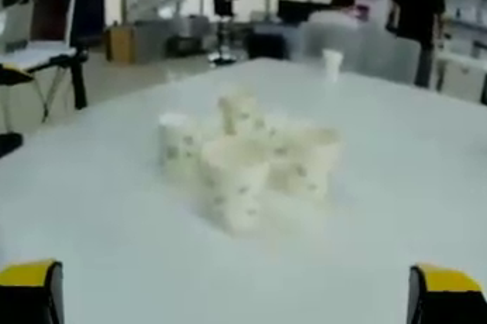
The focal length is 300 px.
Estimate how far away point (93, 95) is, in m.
3.659
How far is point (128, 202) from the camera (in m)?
0.354
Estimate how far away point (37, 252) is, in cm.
25.5
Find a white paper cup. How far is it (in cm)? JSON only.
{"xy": [180, 133], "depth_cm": 36.9}
